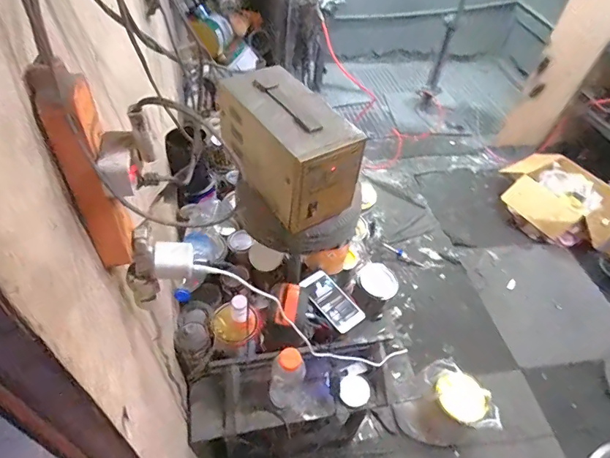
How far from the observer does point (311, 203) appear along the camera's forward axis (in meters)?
0.64

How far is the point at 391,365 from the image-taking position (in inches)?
36.47

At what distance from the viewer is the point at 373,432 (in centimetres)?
128.5

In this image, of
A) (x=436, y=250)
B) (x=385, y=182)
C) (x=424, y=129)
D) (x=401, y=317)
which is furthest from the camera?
(x=424, y=129)

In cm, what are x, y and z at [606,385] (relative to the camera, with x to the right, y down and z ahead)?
(100.3, 51.9, 138.4)

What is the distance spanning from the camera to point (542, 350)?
1463mm

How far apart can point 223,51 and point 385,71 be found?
3.972 ft

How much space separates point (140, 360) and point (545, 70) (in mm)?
2102

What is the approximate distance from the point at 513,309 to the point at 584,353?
26.2cm

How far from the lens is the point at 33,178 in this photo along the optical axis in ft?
0.99

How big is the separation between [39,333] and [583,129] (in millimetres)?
2284

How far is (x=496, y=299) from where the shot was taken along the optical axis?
5.388 feet

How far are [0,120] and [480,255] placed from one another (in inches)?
70.94

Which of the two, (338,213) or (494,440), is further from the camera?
(494,440)

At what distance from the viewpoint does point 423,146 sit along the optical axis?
87.36 inches

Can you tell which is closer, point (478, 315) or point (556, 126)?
point (478, 315)

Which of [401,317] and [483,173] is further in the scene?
[483,173]

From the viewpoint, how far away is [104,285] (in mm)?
412

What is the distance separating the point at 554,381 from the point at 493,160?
1.14 metres

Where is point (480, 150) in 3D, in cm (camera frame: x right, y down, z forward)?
(92.9, -41.5, 220.1)

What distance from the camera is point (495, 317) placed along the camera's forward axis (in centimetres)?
159.6

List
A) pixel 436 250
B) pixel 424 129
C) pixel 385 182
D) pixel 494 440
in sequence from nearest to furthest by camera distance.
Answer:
pixel 494 440 < pixel 436 250 < pixel 385 182 < pixel 424 129

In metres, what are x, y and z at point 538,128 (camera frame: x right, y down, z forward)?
(1.173, -0.505, 2.092)
